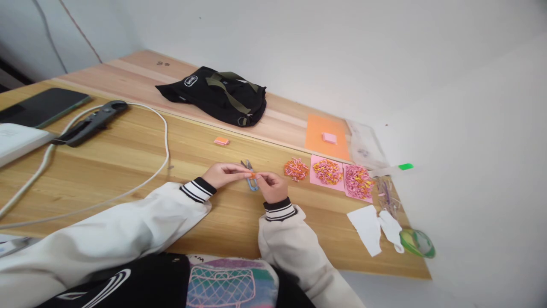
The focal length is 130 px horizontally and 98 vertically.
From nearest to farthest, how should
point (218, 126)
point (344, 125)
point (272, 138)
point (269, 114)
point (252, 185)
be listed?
1. point (252, 185)
2. point (218, 126)
3. point (272, 138)
4. point (269, 114)
5. point (344, 125)

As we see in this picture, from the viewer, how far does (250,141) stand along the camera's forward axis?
1.452 ft

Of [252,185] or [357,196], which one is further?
[357,196]

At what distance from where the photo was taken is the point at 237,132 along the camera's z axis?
1.466 feet

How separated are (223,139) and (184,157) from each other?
0.387ft

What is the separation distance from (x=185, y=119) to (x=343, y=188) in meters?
0.582

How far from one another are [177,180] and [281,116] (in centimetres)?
46.9

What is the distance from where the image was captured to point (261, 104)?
0.523 m

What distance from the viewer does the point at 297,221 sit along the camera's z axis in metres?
0.268

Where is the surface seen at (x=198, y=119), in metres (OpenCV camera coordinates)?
(-0.230, -0.146, 0.425)

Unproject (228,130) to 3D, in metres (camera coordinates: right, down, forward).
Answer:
(-0.142, -0.103, 0.438)

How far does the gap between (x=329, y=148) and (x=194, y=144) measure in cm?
47.9

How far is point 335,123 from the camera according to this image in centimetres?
66.5

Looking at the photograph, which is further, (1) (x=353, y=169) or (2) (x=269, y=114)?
(2) (x=269, y=114)

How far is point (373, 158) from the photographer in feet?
1.951

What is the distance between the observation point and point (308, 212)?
0.362m

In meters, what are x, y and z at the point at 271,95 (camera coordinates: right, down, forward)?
(-0.001, -0.362, 0.627)

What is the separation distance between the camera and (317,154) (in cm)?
50.0

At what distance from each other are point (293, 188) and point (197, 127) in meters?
0.377

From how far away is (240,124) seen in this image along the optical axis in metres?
0.447

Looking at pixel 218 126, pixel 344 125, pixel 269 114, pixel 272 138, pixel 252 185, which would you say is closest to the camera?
pixel 252 185

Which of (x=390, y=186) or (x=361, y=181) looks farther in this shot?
(x=390, y=186)

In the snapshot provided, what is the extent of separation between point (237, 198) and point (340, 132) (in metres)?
0.574
